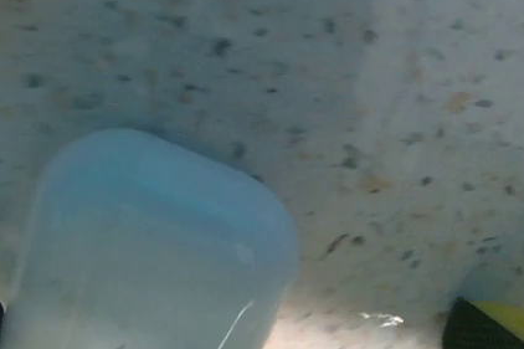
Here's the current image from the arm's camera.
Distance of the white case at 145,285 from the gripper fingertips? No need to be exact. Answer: I estimate 2 centimeters.
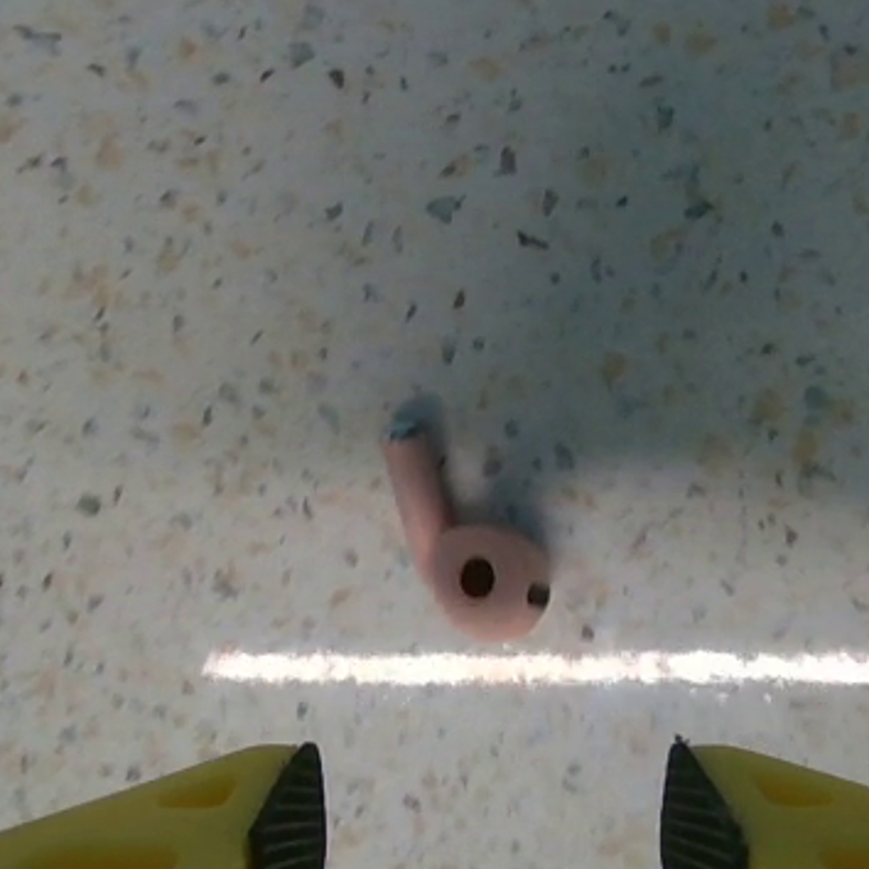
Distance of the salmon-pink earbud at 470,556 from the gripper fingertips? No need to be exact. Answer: I estimate 4 centimeters.
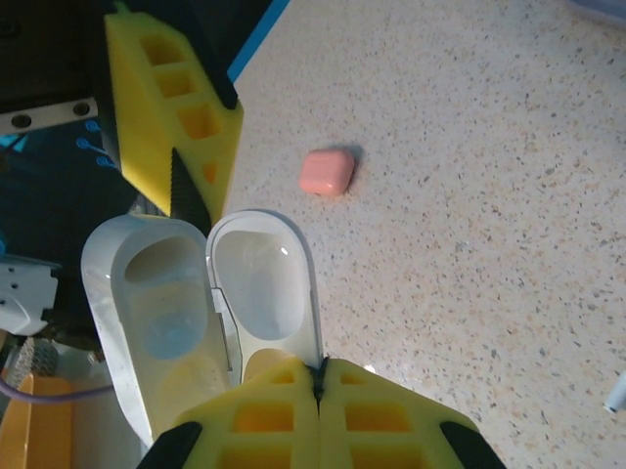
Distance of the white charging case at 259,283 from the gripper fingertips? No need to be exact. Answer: I estimate 3 centimeters.
